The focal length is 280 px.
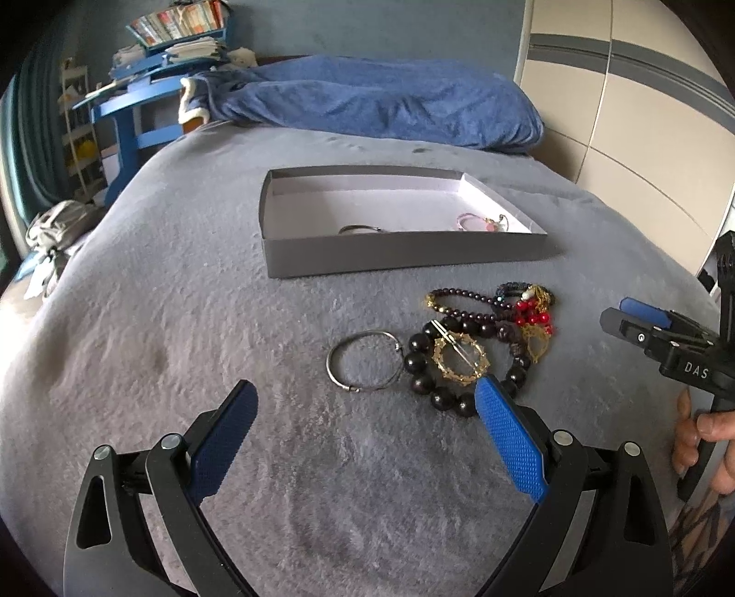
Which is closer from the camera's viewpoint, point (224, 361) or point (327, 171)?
point (224, 361)

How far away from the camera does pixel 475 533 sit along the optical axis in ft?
0.305

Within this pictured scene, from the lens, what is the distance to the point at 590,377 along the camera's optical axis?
0.545 ft

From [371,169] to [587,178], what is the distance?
1.525 m

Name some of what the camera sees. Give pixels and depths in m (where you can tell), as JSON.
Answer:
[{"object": "silver bangle", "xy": [363, 363]}, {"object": "grey box", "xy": [404, 255], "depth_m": 0.229}, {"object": "grey bed", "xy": [184, 322], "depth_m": 0.172}]

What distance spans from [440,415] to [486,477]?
4.4cm

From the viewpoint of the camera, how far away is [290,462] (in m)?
0.117

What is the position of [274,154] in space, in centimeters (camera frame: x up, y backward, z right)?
(30.7, -50.1, -19.1)

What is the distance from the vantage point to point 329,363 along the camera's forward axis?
16.5 cm

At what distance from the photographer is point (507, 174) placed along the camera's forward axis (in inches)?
24.44

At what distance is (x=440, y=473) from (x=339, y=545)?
6.1cm

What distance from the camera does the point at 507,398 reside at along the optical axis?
0.290ft

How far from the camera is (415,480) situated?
0.381ft

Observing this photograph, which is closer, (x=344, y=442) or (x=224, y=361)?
(x=344, y=442)

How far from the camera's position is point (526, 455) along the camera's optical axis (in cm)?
6.4

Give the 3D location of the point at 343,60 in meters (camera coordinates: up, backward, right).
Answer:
(1.018, -0.858, -0.102)

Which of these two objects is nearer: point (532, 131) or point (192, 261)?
point (192, 261)

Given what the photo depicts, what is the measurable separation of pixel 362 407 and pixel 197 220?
27.5 centimetres
